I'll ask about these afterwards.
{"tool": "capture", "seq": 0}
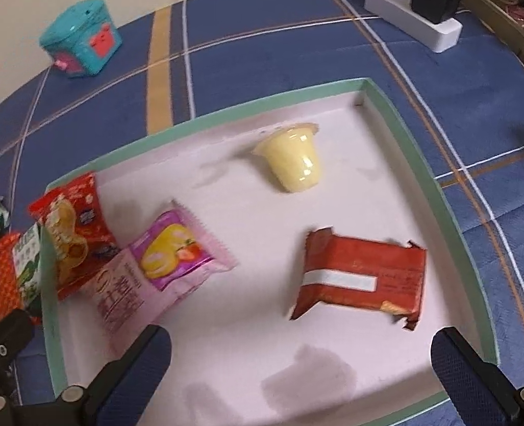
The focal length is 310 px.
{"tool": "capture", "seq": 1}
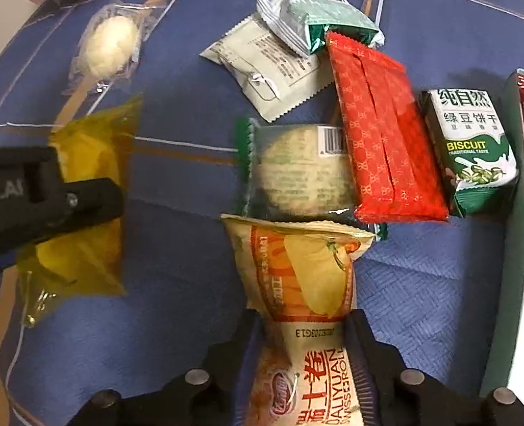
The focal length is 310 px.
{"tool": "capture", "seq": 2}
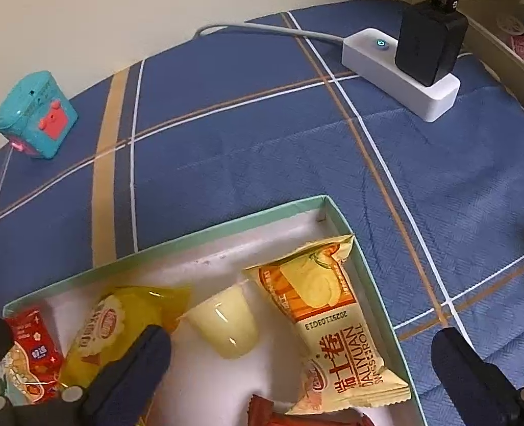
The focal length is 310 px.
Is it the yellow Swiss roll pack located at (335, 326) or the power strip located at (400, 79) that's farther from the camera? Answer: power strip
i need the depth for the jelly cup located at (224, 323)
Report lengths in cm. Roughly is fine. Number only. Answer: 16
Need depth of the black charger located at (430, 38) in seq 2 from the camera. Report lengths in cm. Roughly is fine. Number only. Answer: 19
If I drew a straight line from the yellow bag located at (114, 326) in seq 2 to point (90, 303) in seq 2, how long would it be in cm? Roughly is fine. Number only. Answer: 9
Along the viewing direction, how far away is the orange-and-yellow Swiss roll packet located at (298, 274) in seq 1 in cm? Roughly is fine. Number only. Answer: 11
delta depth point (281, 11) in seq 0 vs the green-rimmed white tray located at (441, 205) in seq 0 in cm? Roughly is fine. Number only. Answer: 15
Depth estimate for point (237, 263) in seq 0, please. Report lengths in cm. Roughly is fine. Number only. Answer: 21
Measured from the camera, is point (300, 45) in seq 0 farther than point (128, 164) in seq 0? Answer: Yep
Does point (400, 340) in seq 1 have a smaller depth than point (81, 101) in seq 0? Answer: Yep
